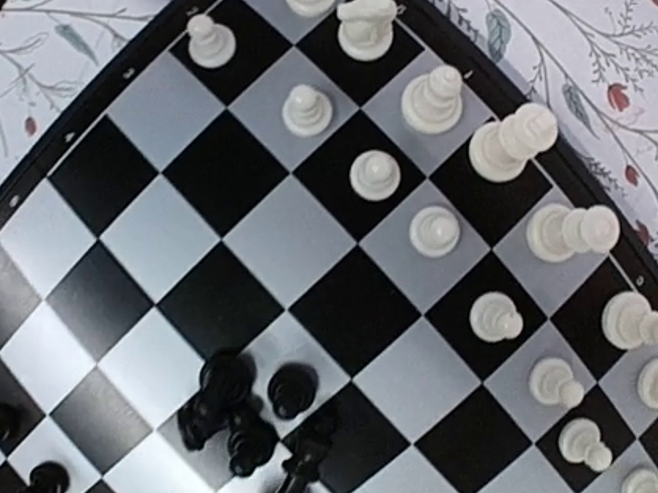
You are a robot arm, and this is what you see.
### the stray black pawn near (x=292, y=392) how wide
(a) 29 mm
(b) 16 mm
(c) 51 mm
b

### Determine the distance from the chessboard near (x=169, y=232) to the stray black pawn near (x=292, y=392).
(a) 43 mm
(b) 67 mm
b

